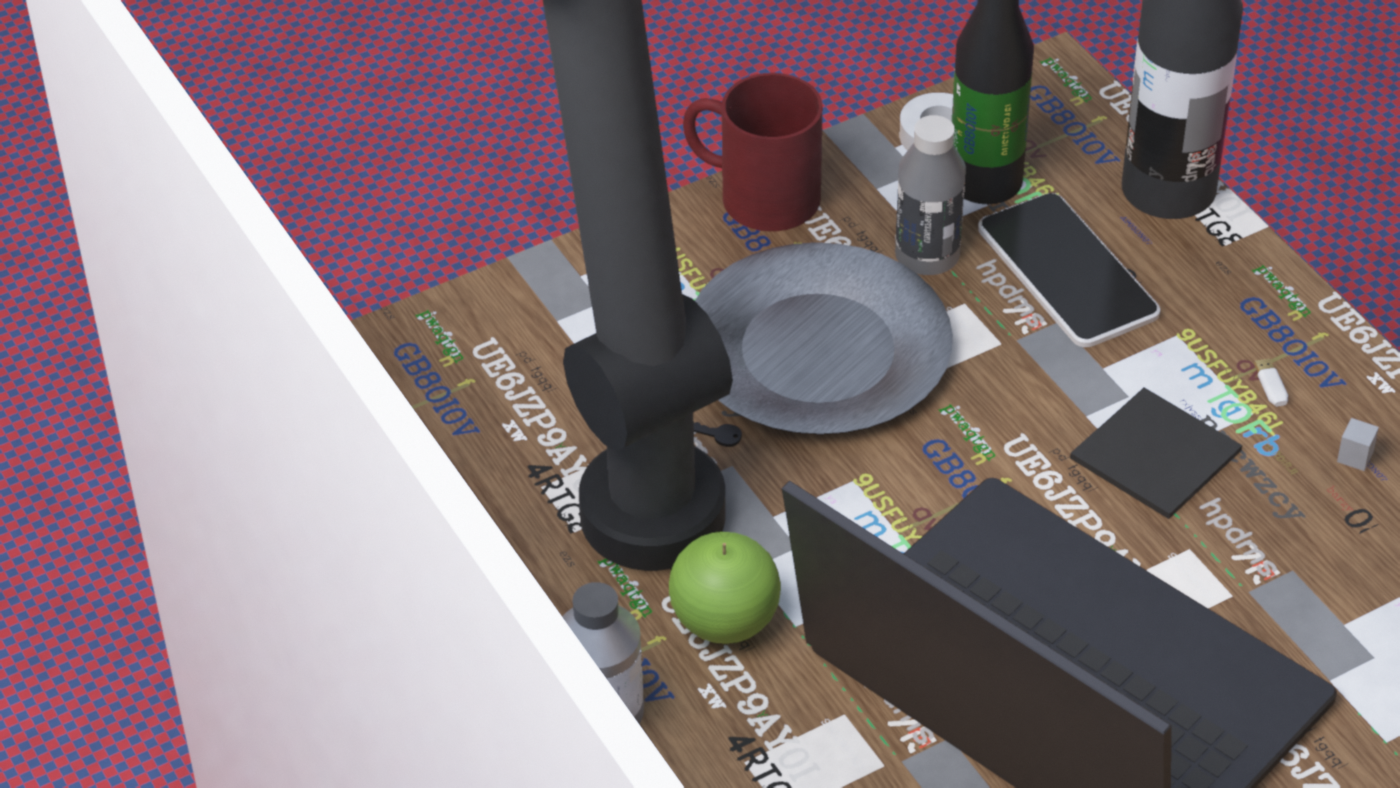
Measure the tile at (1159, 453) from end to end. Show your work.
Actual span ≈ 8.9 cm
Opposite edges: (1106, 421), (1206, 482)
Span in pixels = √((1206 − 1106)² + (482 − 421)²) = 117 px
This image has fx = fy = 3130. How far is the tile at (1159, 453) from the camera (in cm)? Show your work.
Depth = focal length × actual span ÷ span in pixels = 3130 × 8.9 ÷ 117 = 238.1 cm
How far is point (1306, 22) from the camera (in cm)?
399.8
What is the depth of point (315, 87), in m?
3.936
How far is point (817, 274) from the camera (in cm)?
242.2
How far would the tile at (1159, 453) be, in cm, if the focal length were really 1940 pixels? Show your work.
Depth = focal length × actual span ÷ span in pixels = 1940 × 8.9 ÷ 117 = 147.6 cm
